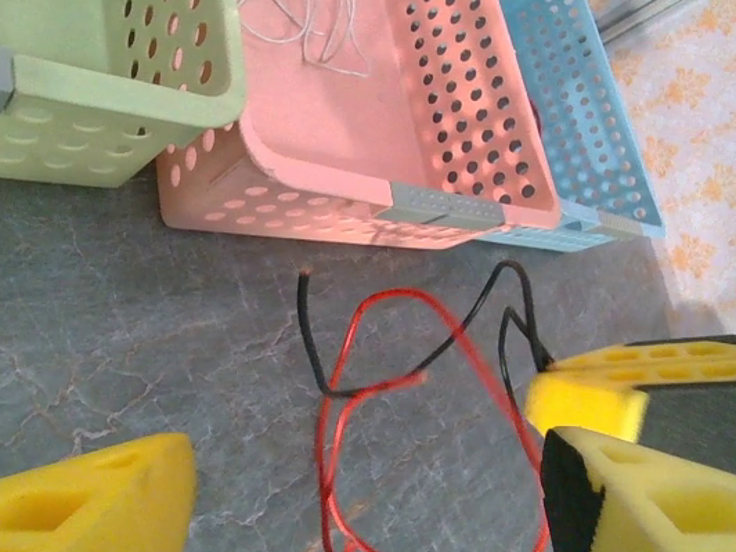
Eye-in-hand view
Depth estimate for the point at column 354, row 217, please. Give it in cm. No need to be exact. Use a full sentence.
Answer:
The point at column 354, row 217 has a depth from the camera of 24 cm.
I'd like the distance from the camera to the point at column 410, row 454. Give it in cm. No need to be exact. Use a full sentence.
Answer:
In camera coordinates, the point at column 410, row 454 has a depth of 29 cm.
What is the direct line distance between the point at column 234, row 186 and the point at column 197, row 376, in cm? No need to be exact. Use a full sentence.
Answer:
Taking depth into account, the point at column 234, row 186 and the point at column 197, row 376 are 8 cm apart.
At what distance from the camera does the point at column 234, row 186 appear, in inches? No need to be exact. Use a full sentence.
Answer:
The point at column 234, row 186 has a depth from the camera of 8 in.
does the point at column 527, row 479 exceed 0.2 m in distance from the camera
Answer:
yes
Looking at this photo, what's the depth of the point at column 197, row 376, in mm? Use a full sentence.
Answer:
From the viewpoint of this photo, the point at column 197, row 376 is 222 mm away.
